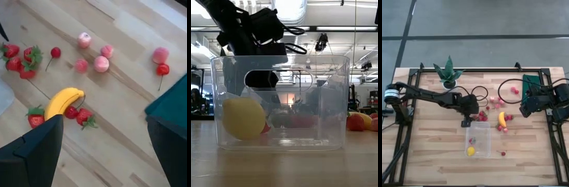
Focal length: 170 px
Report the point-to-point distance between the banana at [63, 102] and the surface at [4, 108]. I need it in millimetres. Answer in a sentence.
The vector from the banana at [63, 102] to the surface at [4, 108] has a length of 135 millimeters.
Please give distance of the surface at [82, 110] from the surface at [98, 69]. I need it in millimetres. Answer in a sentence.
The direct distance between the surface at [82, 110] and the surface at [98, 69] works out to 88 millimeters.
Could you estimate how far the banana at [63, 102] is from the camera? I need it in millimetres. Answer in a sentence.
The estimated depth of the banana at [63, 102] from the camera is 325 millimeters.
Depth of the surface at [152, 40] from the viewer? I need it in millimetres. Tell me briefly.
The camera depth at the surface at [152, 40] is 372 millimeters.
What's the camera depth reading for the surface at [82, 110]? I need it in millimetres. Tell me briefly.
The camera depth at the surface at [82, 110] is 329 millimeters.
